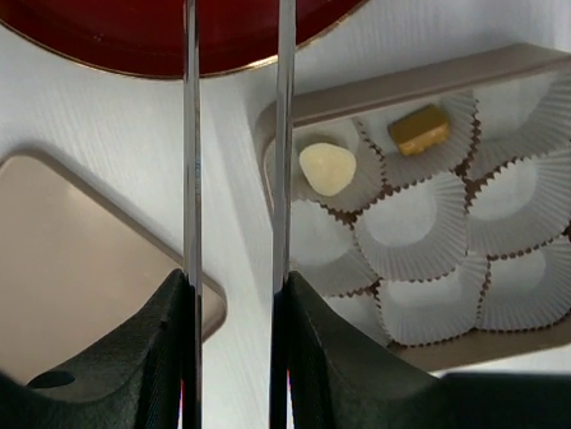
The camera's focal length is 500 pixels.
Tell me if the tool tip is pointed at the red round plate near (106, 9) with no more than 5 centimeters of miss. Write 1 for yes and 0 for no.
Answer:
0
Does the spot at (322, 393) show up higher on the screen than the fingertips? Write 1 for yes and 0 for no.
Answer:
0
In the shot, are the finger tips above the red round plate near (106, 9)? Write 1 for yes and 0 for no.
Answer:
0
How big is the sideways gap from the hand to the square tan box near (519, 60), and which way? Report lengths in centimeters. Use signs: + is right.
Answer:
14.8
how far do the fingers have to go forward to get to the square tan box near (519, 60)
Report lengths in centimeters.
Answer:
14.9
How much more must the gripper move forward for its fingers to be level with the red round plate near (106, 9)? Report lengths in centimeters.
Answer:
18.6
